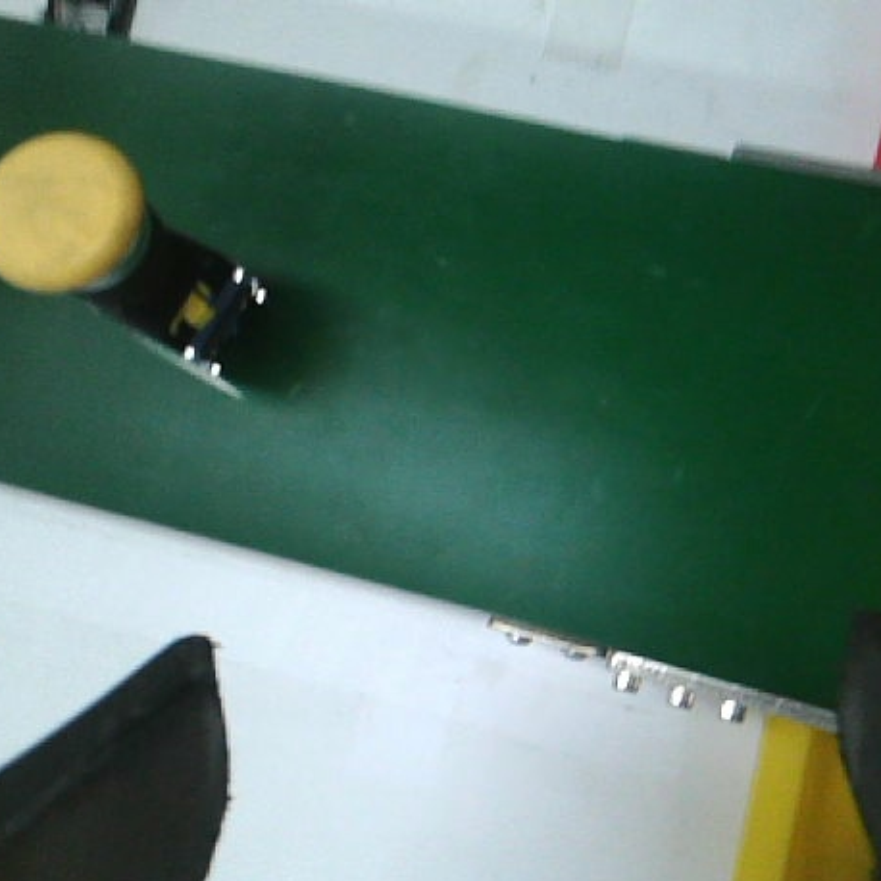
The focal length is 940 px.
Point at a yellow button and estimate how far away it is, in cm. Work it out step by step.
Position in the image: (60, 201)
Opposite edges: (60, 133), (60, 291)
Size in the image = 291 − 133 = 158 px
Physical size ≈ 3.5 cm
Depth = focal length × physical size / size in the image = 940 × 3.5 / 158 = 20.8 cm
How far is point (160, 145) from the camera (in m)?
0.294
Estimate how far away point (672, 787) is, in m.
0.309
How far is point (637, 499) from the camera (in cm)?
25.9
